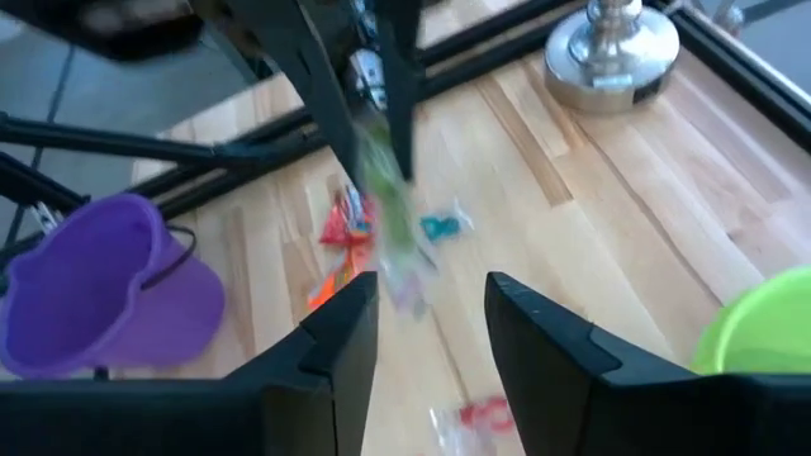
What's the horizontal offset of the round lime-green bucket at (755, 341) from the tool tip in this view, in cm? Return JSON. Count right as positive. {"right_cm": 23.0}
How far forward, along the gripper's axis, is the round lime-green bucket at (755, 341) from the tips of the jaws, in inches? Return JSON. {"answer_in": 5.4}
